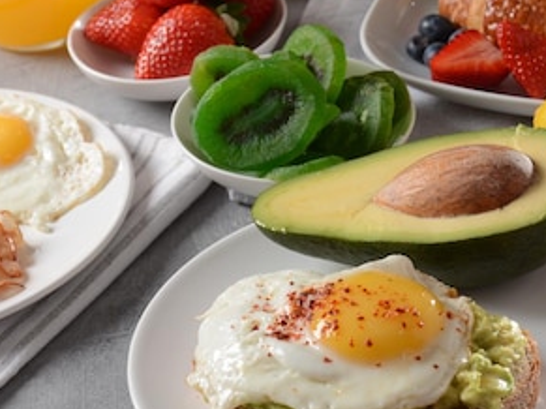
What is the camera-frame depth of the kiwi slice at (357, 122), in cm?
174.5
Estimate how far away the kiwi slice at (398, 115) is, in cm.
178.1
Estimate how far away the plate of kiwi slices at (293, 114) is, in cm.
175.0
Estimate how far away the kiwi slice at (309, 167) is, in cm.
164.7
